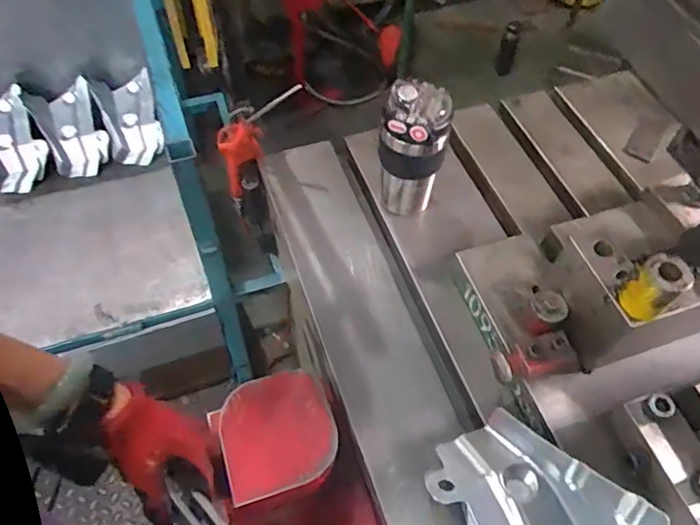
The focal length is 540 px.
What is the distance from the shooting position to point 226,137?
2.525ft

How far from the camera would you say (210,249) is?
3.017 ft

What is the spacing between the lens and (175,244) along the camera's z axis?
3.810ft

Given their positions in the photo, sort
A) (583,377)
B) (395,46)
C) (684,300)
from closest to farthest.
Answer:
1. (684,300)
2. (583,377)
3. (395,46)

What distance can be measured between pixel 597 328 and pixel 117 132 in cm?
104.2

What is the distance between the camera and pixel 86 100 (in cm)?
116.1

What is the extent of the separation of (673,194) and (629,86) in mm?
308

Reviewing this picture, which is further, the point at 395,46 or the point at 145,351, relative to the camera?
the point at 395,46

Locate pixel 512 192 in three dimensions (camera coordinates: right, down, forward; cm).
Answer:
(24.1, -10.4, 80.7)

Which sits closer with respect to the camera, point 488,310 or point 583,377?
point 583,377

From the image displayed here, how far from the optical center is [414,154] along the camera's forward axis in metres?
0.65

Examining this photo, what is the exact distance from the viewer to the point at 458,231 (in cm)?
72.5

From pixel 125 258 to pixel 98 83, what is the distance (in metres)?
0.38

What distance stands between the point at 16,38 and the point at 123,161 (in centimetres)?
30.1

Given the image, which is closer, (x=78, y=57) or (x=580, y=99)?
(x=580, y=99)

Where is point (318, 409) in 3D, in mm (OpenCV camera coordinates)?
(-35, 163, 606)

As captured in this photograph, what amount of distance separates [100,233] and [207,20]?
680 millimetres

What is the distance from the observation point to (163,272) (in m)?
1.16

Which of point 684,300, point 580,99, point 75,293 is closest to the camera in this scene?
point 684,300

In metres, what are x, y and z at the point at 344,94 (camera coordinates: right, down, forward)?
(-0.023, -0.744, 2.408)

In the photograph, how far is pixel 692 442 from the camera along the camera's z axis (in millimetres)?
507

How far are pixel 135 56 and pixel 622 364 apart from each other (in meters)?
1.11

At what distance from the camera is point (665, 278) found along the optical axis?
47.4cm
